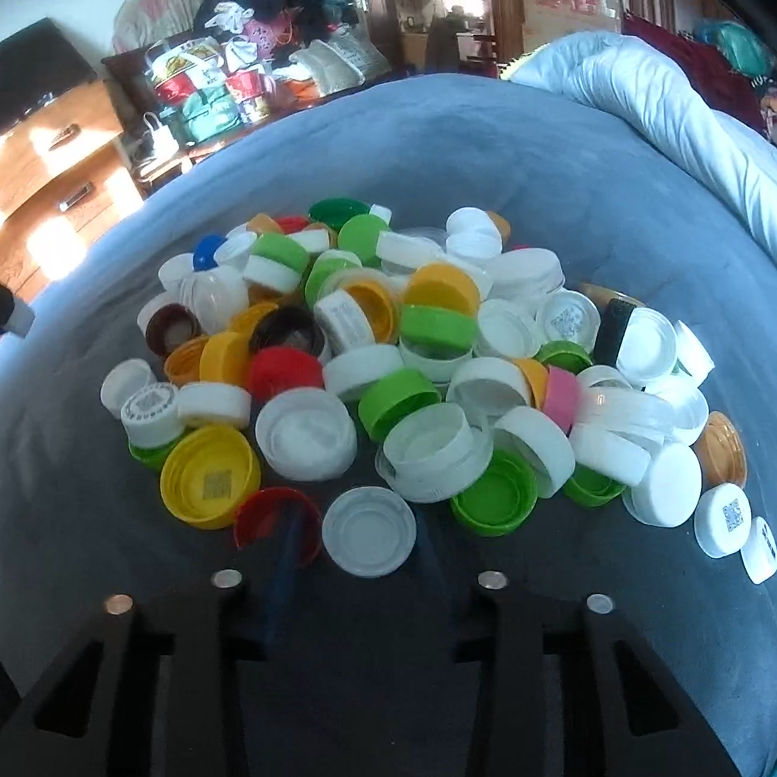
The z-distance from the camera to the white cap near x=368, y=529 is 11.0 centimetres.
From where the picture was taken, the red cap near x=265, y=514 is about 11.5 centimetres away.
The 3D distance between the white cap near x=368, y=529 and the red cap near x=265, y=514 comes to 3.4 centimetres.
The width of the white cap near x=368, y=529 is 2.9 centimetres.
